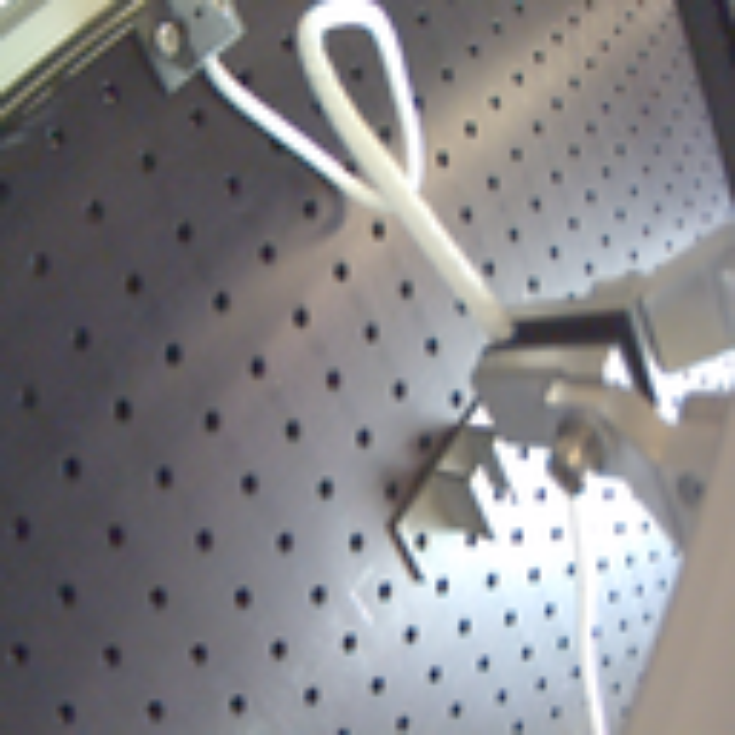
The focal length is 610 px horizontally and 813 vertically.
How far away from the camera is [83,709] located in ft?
0.624

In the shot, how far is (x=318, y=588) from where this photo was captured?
0.251m

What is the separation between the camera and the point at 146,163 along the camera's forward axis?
21.8 centimetres

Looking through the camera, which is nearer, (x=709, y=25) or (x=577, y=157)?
(x=577, y=157)

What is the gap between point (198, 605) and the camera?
216 millimetres

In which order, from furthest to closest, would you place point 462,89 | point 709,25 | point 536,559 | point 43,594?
point 709,25 → point 536,559 → point 462,89 → point 43,594

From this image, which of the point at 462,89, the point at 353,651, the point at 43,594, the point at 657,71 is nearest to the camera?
the point at 43,594

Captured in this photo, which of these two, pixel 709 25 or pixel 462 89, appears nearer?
pixel 462 89

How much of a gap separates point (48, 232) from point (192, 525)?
0.095m

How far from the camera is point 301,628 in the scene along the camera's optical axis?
0.791ft

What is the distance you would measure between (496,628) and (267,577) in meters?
0.137

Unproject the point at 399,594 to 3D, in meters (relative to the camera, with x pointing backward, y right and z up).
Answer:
(-0.269, 0.012, -0.076)

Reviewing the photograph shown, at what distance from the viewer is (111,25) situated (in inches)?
7.23

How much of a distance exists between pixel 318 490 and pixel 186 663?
0.075 meters

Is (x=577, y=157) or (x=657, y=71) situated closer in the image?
(x=577, y=157)

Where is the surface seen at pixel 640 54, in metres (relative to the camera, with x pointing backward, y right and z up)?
(-0.393, 0.197, 0.177)

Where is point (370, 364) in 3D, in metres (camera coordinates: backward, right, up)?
(-0.260, -0.001, 0.002)

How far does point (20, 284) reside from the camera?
18.0 cm

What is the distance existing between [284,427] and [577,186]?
0.700 ft

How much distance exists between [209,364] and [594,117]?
0.269 m

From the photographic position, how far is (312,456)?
24.4 centimetres

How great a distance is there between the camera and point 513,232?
0.313m

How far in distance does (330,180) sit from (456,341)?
0.086 metres
